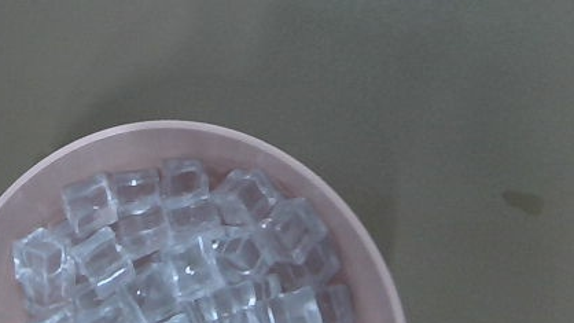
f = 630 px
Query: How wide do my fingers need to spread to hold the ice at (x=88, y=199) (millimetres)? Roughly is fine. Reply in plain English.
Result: 24 millimetres
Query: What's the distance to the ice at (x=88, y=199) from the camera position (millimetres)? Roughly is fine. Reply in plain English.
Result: It's roughly 318 millimetres from the lens.
